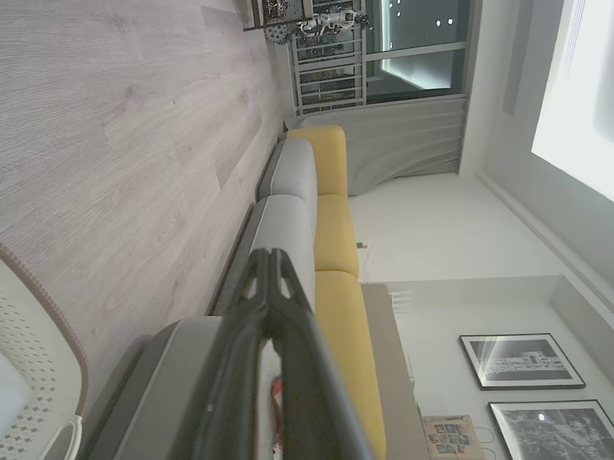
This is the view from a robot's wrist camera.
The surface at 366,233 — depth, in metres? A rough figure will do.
3.19 metres
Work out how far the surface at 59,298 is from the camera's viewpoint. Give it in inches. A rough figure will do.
21 inches
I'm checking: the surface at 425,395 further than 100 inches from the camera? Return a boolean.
false
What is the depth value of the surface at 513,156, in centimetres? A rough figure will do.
350 centimetres
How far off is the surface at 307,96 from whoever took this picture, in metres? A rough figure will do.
3.86 metres
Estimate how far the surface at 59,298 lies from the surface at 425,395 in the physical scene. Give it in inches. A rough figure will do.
88 inches
